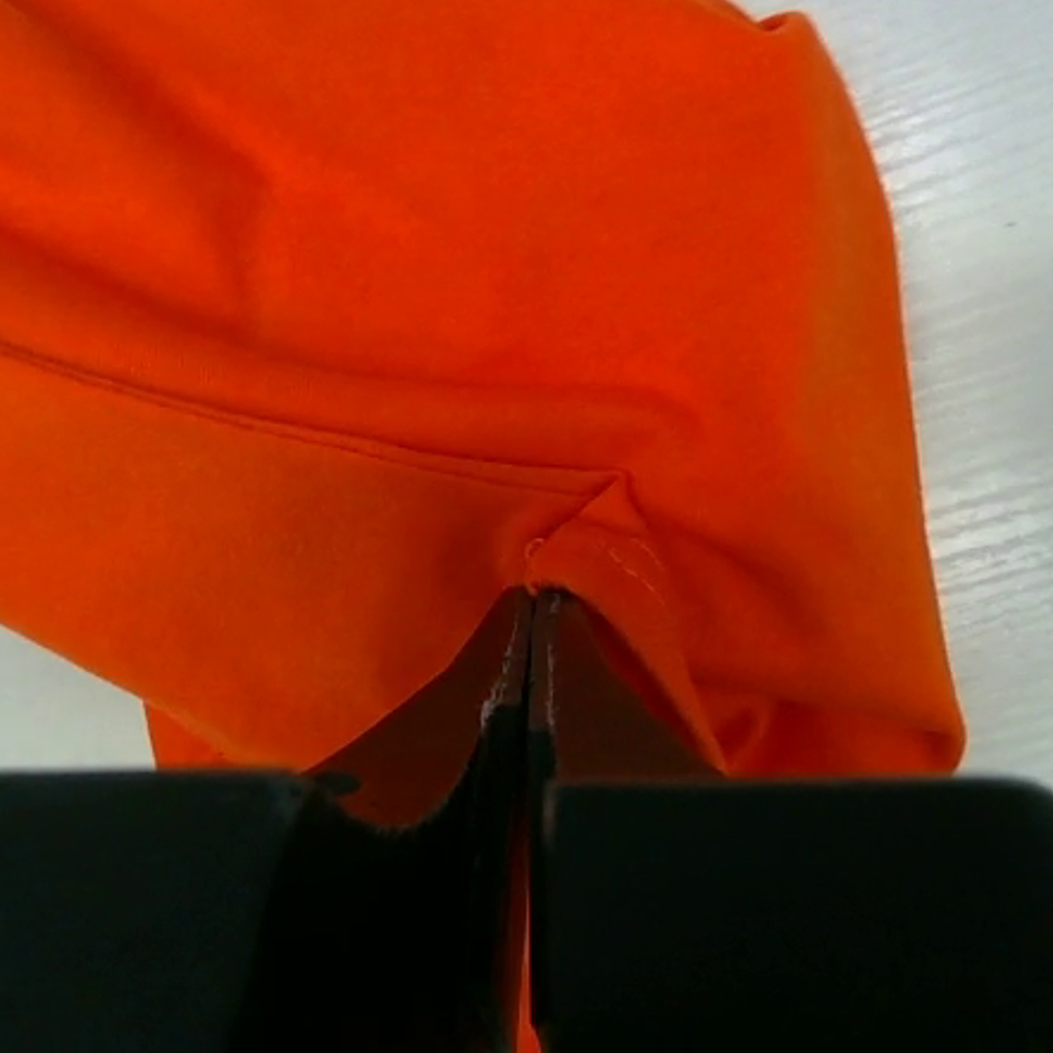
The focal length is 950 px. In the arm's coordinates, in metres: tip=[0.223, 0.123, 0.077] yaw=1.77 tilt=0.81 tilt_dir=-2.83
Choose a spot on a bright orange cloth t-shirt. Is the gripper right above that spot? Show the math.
Bright orange cloth t-shirt: at (377, 244)
Spot straight below the gripper: (579, 561)
Gap right in the picture: about -0.030 m
Gap up in the picture: about 0.061 m
Picture right, in the arm's axes = (cos(yaw), sin(yaw)) = (cos(1.77), sin(1.77)) = (-0.198, 0.980)
Picture up, in the arm's axes = (-sin(yaw), cos(yaw)) = (-0.980, -0.198)
Move = gap right * picture right + gap up * picture up = -0.030 * (-0.198, 0.980) + 0.061 * (-0.980, -0.198) = (-0.054, -0.041) m
Goal = tip + move = (0.223, 0.123) + (-0.054, -0.041) = (0.169, 0.082) m
Distance to move = sqrt((-0.054)^2 + (-0.041)^2) = 0.068 m
Lined up (within 0.02 m)? 0.068 >= 0.02, so no
